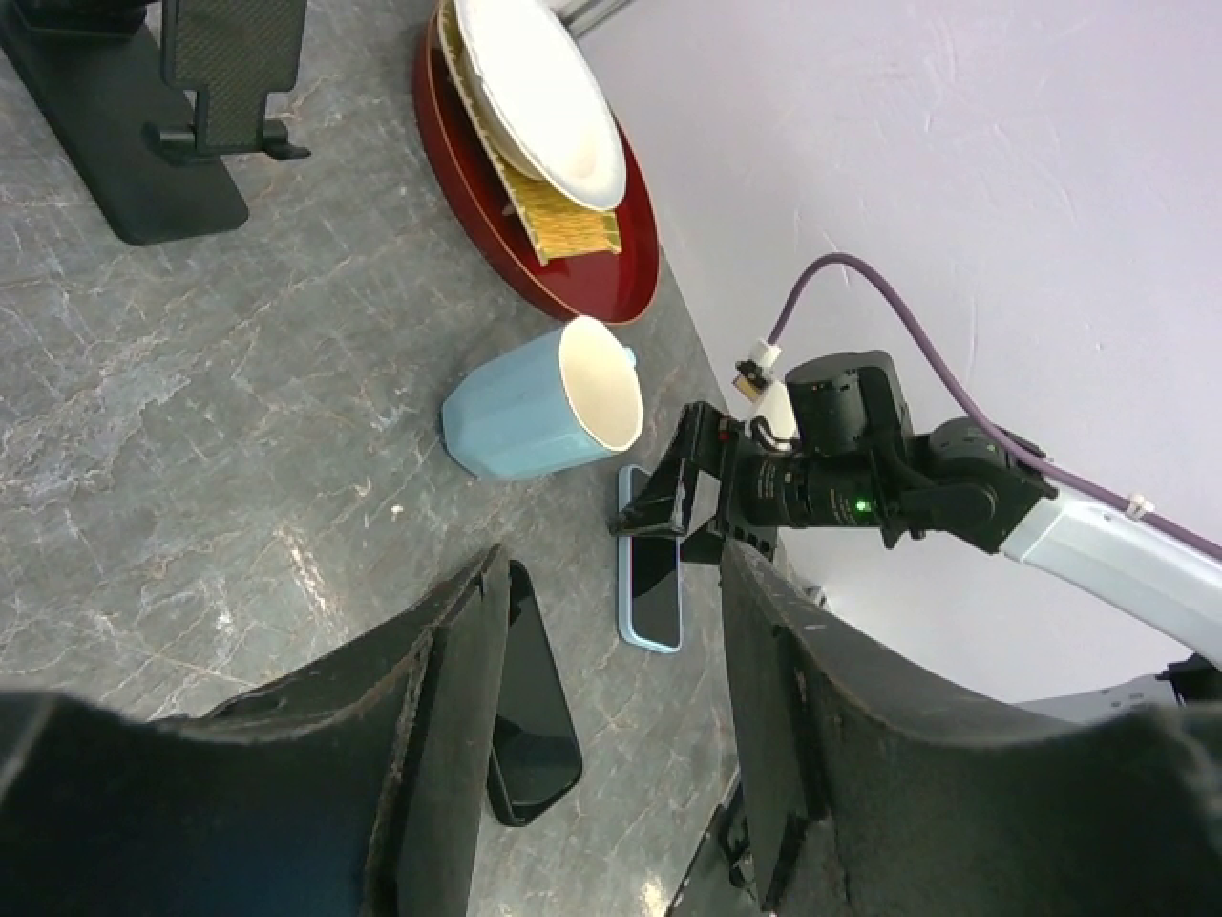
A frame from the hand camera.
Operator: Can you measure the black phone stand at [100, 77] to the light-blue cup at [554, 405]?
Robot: Approximately 26.3 cm.
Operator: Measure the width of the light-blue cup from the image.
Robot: Approximately 7.7 cm.
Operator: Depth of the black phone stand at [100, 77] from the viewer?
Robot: Approximately 34.5 cm.
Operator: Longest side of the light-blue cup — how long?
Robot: Approximately 12.6 cm.
